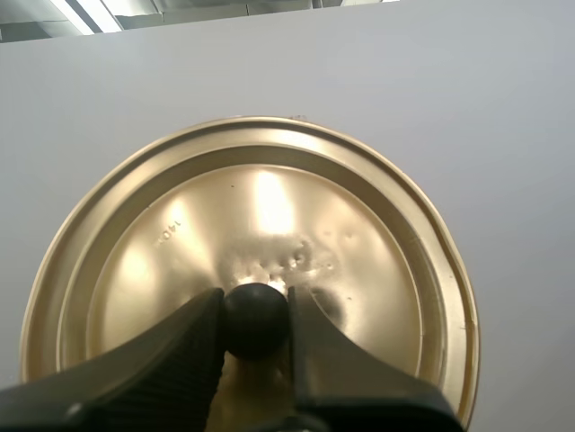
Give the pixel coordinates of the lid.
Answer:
[252,217]

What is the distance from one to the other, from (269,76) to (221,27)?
0.070 metres

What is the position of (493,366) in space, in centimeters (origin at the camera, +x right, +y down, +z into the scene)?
(24.2, 18.4, 41.9)

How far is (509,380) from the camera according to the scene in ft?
1.384

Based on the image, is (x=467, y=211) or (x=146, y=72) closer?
(x=146, y=72)

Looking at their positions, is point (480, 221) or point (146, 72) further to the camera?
point (480, 221)

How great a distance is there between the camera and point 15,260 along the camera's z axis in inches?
14.17

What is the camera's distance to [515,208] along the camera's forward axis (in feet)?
1.327

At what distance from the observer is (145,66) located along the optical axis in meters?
0.356

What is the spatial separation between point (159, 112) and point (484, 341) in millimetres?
452

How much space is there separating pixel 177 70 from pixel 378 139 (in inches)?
8.83

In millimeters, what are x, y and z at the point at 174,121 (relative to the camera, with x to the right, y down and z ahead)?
(-124, -97, 362)

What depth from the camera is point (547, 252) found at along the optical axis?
413mm

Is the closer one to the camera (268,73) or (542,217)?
(268,73)

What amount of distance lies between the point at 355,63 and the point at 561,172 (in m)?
0.275

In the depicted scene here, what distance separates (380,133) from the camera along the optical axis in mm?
383

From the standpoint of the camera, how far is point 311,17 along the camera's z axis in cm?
36.8

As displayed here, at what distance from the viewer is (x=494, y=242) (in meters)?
0.406
